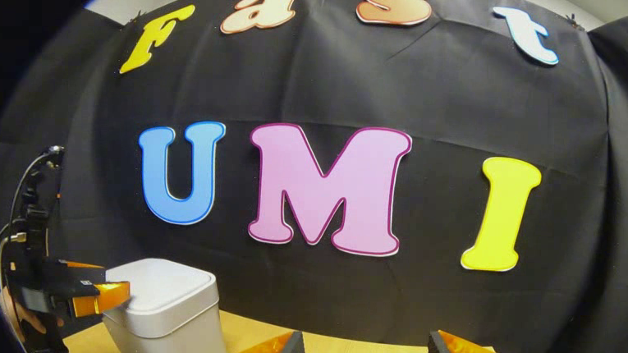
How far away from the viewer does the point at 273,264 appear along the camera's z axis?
60.6 cm

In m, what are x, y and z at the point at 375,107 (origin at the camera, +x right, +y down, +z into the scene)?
(0.123, -0.171, 0.529)

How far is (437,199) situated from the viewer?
49.9 centimetres

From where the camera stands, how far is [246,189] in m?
0.60

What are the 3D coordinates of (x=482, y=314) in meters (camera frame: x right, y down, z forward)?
(0.426, 0.391, 0.476)

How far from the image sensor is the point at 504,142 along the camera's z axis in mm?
464

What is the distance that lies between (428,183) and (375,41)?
0.40 meters

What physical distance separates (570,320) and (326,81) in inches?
40.94

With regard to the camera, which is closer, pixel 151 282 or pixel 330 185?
pixel 151 282

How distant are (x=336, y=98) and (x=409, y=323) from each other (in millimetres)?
650

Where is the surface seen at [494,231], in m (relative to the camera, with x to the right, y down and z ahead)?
(0.400, 0.124, 0.469)

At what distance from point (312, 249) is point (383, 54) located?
53.8cm

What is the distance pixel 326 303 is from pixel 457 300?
1.103 ft

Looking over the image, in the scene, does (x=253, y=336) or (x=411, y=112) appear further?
(x=253, y=336)

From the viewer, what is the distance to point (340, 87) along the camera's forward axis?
1.797 feet

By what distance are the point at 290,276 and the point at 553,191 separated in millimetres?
703

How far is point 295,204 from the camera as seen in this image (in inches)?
22.41

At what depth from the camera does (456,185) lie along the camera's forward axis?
48.9 centimetres

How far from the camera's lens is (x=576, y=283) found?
392 mm

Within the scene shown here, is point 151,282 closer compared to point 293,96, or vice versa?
point 151,282

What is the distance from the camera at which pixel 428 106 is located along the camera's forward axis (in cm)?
50.5
